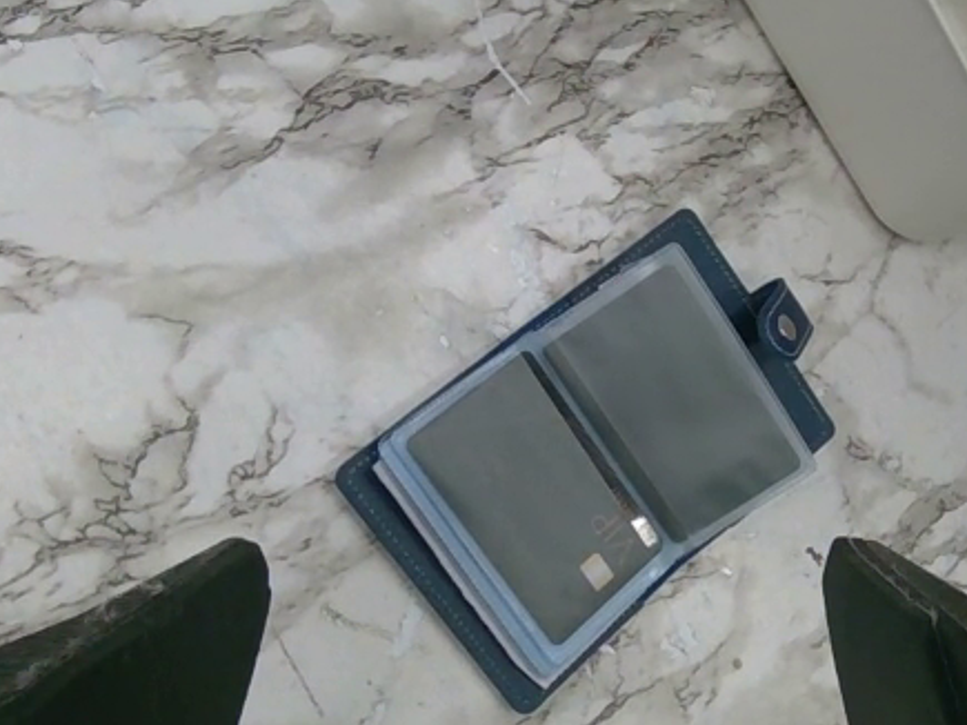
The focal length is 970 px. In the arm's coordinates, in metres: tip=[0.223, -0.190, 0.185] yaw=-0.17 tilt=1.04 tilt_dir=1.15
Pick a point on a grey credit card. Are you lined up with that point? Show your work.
Grey credit card: pixel (563, 537)
Spot straight below the gripper: (359, 555)
Offset right in the picture ≈ 0.065 m
Offset up in the picture ≈ 0.006 m
Picture right, in the arm's axes = (cos(yaw), sin(yaw)) = (cos(-0.17), sin(-0.17)) = (0.986, -0.169)
Picture up, in the arm's axes = (-sin(yaw), cos(yaw)) = (0.169, 0.986)
Move = offset right × picture right + offset up × picture up = 0.065 × (0.986, -0.169) + 0.006 × (0.169, 0.986) = (0.065, -0.005) m
Target = tip + move = (0.223, -0.190) + (0.065, -0.005) = (0.288, -0.195) m
Length of the move = √(0.065² + (-0.005)²) = 0.065 m
Lined up (within 0.02 m)? 0.065 ≥ 0.02, so no
